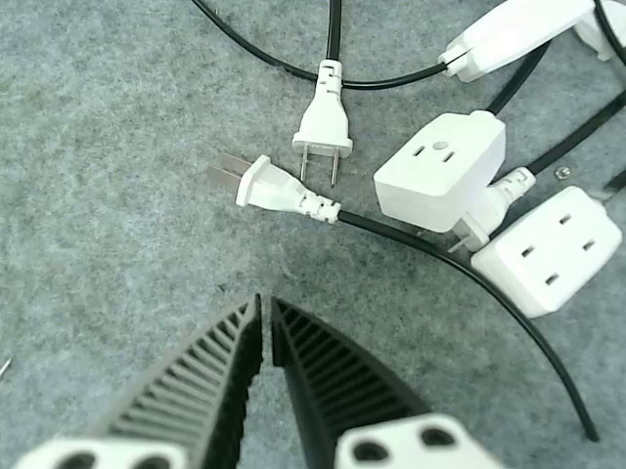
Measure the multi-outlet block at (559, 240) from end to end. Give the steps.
Real size ≈ 4.0 cm
Edges: (504, 293), (598, 203)
Size in pixels = sqrt((598 - 504)^2 + (293 - 203)^2) = 130 px
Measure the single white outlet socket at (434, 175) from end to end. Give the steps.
Real size ≈ 4.0 cm
Edges: (398, 219), (488, 112)
Size in pixels = sqrt((488 - 398)^2 + (219 - 112)^2) = 140 px
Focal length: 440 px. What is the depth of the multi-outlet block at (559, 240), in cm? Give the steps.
Distance from the camera = focal length * real size / size in pixels = 440 * 4.0 / 130 = 13.5 cm
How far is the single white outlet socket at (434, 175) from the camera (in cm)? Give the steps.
Distance from the camera = focal length * real size / size in pixels = 440 * 4.0 / 140 = 12.6 cm
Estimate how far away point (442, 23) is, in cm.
15.8
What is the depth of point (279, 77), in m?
0.155
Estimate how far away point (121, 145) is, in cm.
15.1
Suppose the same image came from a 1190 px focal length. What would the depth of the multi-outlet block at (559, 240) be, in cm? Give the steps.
Distance from the camera = focal length * real size / size in pixels = 1190 * 4.0 / 130 = 36.6 cm
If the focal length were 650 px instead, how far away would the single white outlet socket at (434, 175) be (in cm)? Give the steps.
Distance from the camera = focal length * real size / size in pixels = 650 * 4.0 / 140 = 18.6 cm
